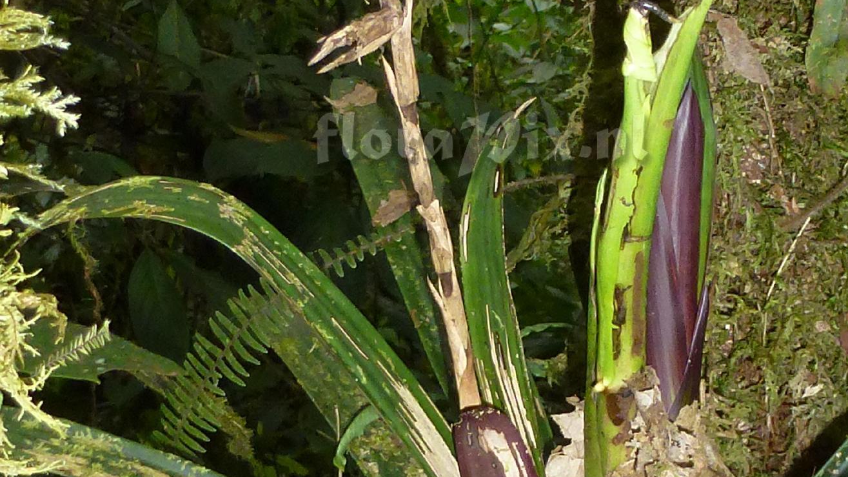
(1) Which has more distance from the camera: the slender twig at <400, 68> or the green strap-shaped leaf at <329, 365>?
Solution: The farther one is the green strap-shaped leaf.
